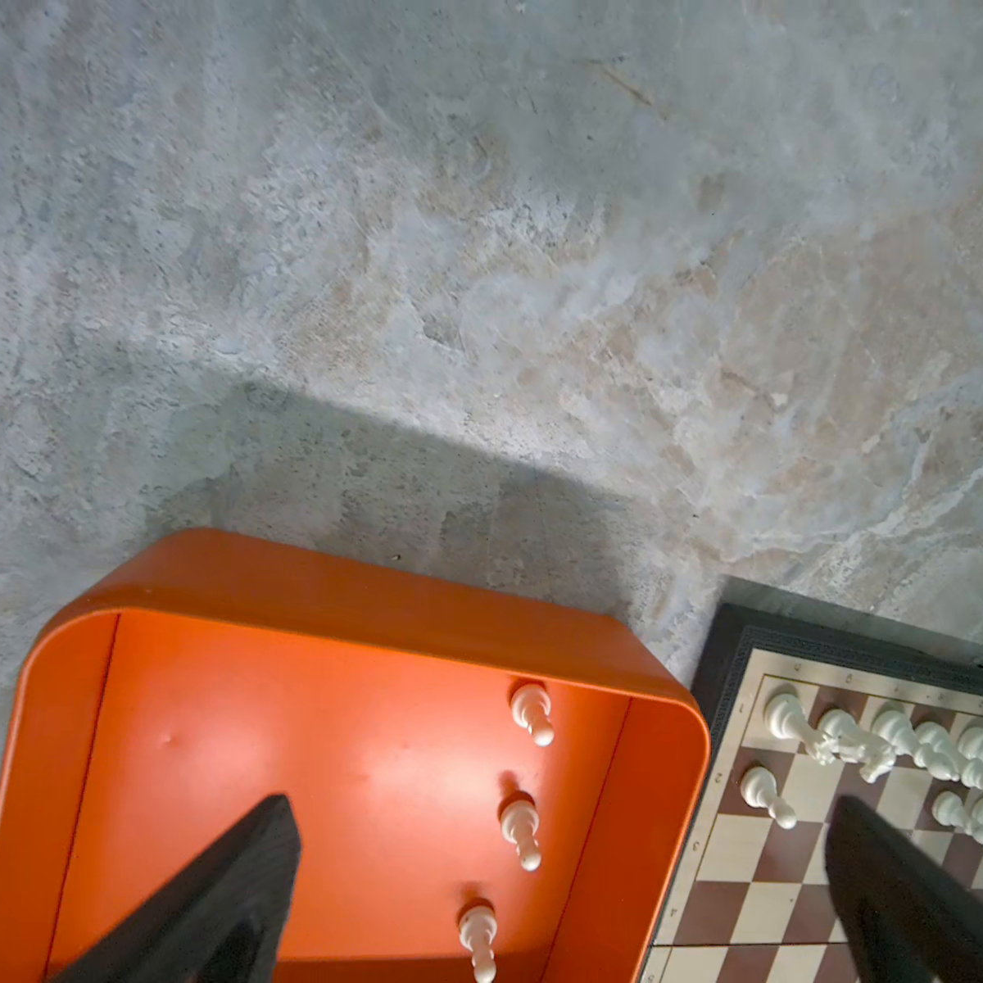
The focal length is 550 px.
Is the orange tray at [252, 667] within 20 centimeters of the gripper's fingertips, taking the shortest straight path?
yes
Of the board at [749, 926] and the white pawn at [760, 790], which would the gripper's fingertips have to travel farther to reach?
board
